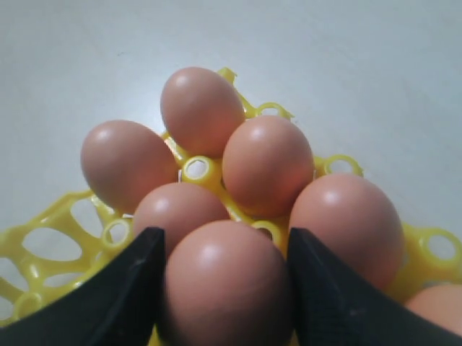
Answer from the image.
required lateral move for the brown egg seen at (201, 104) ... Left
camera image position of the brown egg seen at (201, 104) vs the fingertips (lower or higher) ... Higher
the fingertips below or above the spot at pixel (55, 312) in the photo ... Above
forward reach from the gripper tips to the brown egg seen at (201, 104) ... 6.6 centimeters
